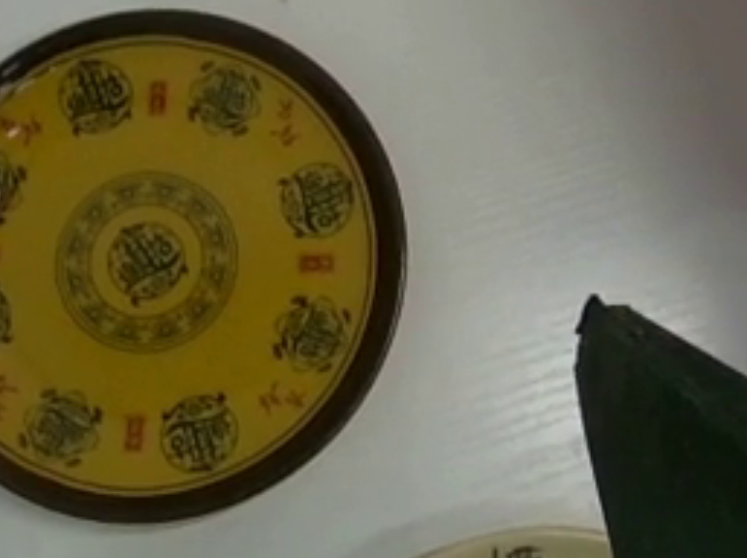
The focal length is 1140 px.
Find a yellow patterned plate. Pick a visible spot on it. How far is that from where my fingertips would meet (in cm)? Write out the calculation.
Where the fingertips would meet: at (252, 330), depth ~ 14.9 cm
Yellow patterned plate: at (149, 242), depth ~ 34.3 cm
Forward = object depth - fingertip depth = 34.3 - 14.9 = 19.4 cm
Right of the fingertips ~ -4.0 cm
Down from the fingertips ~ -0.2 cm
Straight-line distance = sqrt(forward**2 + right**2 + down**2) = sqrt(19.4**2 + (-4.0)**2 + (-0.2)**2) = 19.8 cm
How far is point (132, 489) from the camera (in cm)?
32.1
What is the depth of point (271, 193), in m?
0.34
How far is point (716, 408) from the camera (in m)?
0.10
